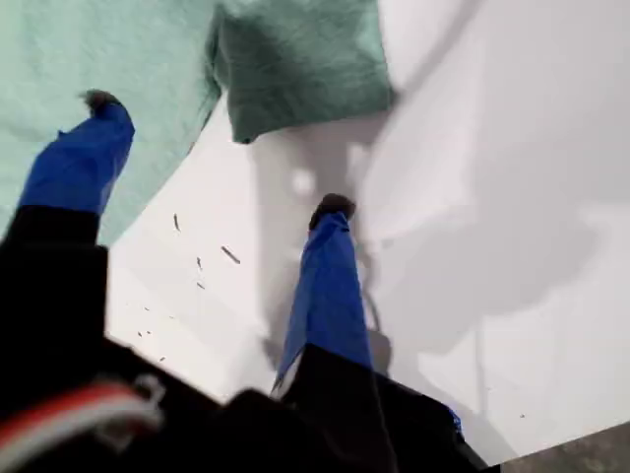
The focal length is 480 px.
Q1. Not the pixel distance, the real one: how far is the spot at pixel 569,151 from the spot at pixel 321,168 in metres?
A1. roughly 0.124 meters

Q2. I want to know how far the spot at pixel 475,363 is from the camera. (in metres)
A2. roughly 0.309 meters

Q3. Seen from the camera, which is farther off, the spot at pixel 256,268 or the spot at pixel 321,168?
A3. the spot at pixel 256,268

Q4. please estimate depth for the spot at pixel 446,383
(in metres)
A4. roughly 0.325 meters

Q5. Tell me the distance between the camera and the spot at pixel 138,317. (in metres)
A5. roughly 0.359 meters

